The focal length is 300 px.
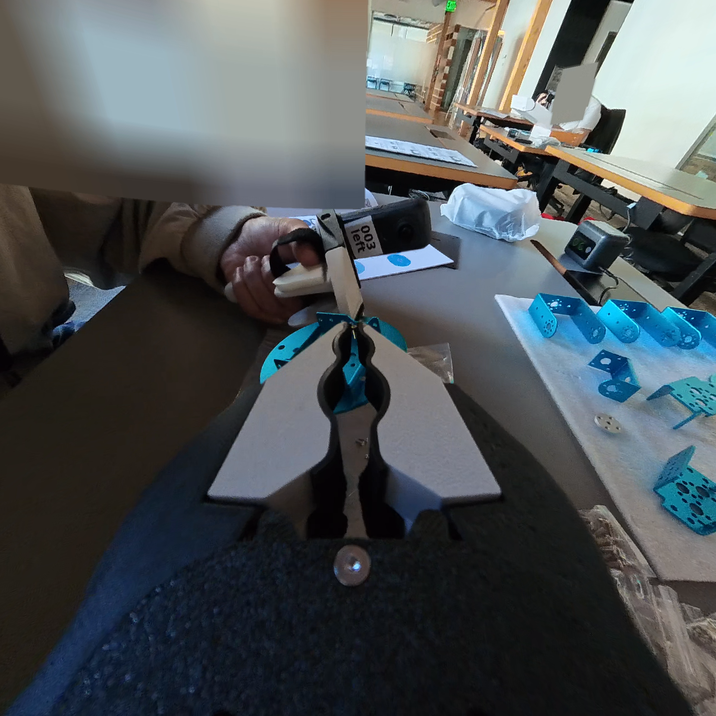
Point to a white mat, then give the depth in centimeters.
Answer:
[581, 391], 28.8 centimeters

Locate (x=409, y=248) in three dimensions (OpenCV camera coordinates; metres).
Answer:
(0.051, -0.108, 0.297)

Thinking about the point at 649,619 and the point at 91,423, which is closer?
the point at 649,619

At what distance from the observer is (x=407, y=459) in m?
0.072

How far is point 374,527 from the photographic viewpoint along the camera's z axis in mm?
183

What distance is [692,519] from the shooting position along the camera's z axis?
0.206m

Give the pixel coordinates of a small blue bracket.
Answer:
[354,377]

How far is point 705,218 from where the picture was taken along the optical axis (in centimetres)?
106.2

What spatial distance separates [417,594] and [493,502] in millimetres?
26

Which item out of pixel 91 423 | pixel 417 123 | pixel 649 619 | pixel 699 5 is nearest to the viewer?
pixel 649 619

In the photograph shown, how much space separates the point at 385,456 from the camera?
73 millimetres

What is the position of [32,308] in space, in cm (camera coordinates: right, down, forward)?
(-28.0, -4.2, 25.8)

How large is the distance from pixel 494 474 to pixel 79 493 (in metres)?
0.228

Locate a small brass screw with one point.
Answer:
(355, 332)

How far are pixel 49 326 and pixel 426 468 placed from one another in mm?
376

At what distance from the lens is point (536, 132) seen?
8.415 feet

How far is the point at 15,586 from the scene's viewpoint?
144mm

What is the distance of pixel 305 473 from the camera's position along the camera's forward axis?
68mm

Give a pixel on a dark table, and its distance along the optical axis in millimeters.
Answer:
[484,310], 379 millimeters

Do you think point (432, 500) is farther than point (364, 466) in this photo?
No

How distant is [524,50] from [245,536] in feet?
24.564

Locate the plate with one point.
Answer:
[286,356]
